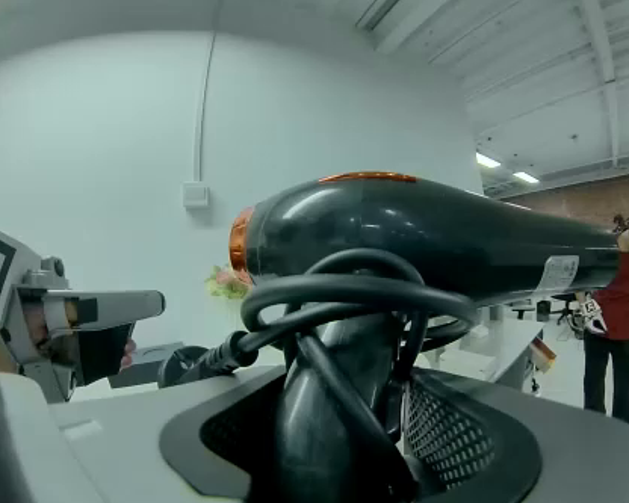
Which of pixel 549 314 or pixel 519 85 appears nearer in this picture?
pixel 519 85

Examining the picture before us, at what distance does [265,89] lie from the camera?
0.92m

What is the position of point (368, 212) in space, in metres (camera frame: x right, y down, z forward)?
(0.025, -0.018, 0.103)

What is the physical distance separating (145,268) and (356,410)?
2.940ft

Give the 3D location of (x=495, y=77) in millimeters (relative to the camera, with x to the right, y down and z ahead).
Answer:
(1546, -1609, 1372)

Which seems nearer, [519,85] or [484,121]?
[519,85]

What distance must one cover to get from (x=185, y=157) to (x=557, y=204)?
5765mm

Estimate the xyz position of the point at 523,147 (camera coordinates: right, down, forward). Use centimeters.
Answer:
(306.5, -163.3, 240.2)

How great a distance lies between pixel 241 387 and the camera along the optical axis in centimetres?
8.1

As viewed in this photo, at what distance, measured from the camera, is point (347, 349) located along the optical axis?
9.2 centimetres

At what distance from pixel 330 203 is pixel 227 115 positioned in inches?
38.99

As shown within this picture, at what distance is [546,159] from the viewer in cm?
261.1

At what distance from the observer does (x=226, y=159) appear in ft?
2.79

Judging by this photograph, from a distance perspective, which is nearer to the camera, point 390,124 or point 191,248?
point 191,248

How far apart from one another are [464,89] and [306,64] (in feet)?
5.53

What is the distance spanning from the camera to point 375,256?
0.310ft

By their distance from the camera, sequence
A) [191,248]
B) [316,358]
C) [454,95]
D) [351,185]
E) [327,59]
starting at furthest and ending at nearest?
1. [454,95]
2. [327,59]
3. [191,248]
4. [351,185]
5. [316,358]

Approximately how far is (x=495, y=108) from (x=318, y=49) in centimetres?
209.3

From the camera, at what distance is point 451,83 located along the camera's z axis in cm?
147.3

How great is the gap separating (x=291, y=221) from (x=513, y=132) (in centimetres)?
361.1

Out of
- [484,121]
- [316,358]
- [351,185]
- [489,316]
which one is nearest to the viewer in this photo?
[316,358]

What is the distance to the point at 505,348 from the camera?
36.98 inches

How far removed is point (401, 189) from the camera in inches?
4.07
